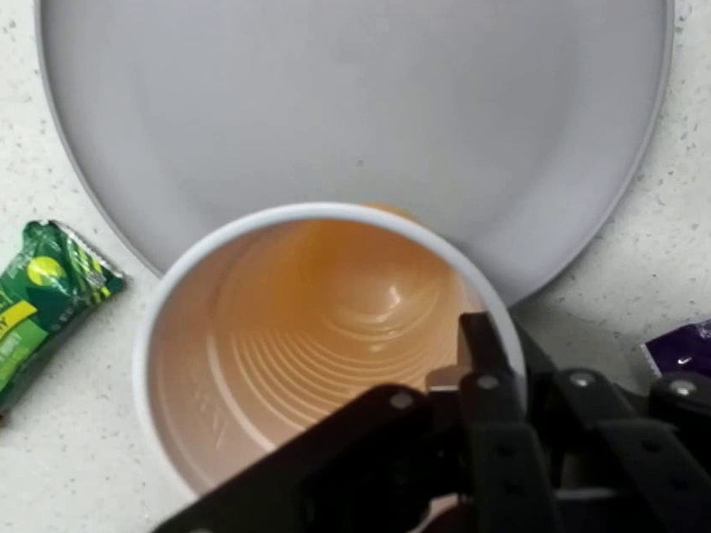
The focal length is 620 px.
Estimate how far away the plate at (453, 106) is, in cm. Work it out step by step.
Actual size ≈ 25.6 cm
Edges: (66, 147), (645, 147)
Size in the image = 645 - 66 = 579 px
Depth = focal length × actual size / size in the image = 620 × 25.6 / 579 = 27.4 cm
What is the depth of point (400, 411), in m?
0.116
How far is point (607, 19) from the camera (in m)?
0.257
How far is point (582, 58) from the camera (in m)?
0.265
